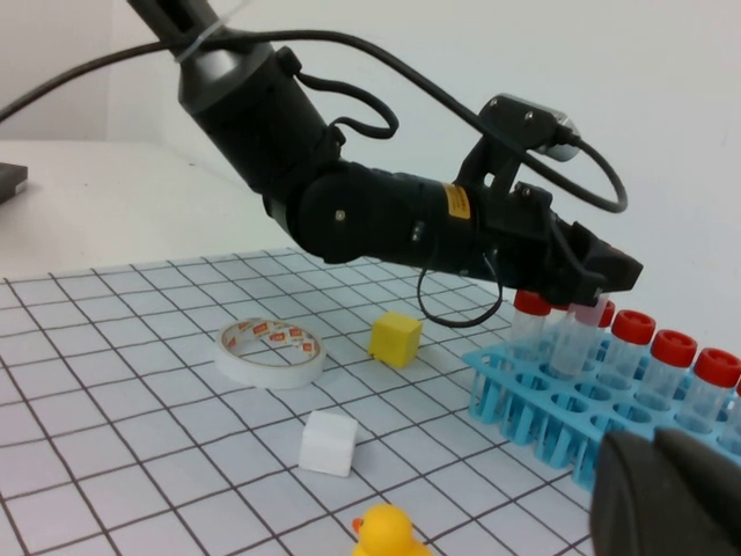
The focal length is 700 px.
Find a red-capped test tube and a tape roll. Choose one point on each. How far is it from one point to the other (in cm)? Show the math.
Red-capped test tube: pixel (673, 348), depth ~ 49.4 cm
Tape roll: pixel (299, 346), depth ~ 61.2 cm
Gap in the image plane ~ 27.3 cm
Depth gap = 61.2 - 49.4 = 11.8 cm
Straight-line distance = sqrt(gap in the image plane**2 + depth gap**2) = sqrt(27.3**2 + 11.8**2) = 29.7 cm
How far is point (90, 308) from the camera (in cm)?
61.8
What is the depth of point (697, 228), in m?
0.653
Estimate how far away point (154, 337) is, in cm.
58.9
